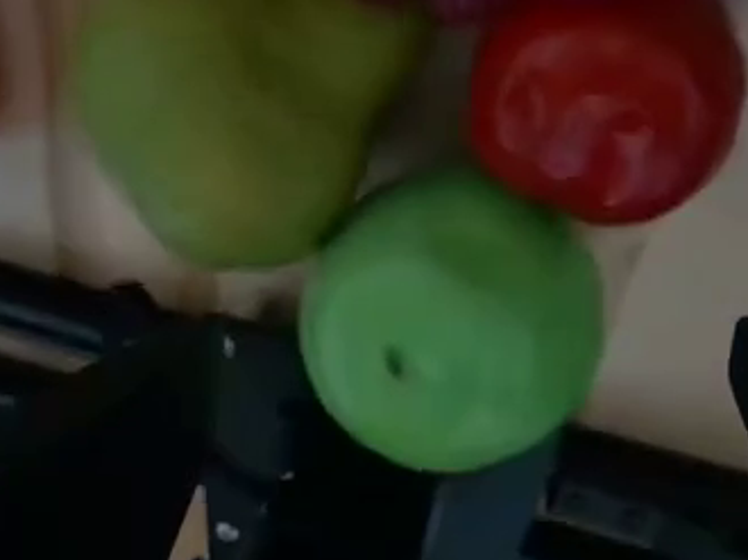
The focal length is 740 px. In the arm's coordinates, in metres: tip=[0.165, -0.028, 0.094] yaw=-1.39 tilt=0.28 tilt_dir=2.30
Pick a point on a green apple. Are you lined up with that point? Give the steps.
Green apple: at (454, 291)
Spot straight below the gripper: (541, 189)
Offset right in the image ~ -0.016 m
Offset up in the image ~ -0.021 m
Image right, in the arm's axes = (cos(yaw), sin(yaw)) = (cos(-1.39), sin(-1.39)) = (0.180, -0.984)
Image up, in the arm's axes = (-sin(yaw), cos(yaw)) = (0.984, 0.180)
Move = offset right * image right + offset up * image up = -0.016 * (0.180, -0.984) + (-0.021) * (0.984, 0.180) = (-0.024, 0.012) m
Target = tip + move = (0.165, -0.028) + (-0.024, 0.012) = (0.141, -0.016) m
Distance to move = sqrt((-0.024)**2 + 0.012**2) = 0.027 m
Lined up (within 0.02 m)? 0.027 >= 0.02, so no
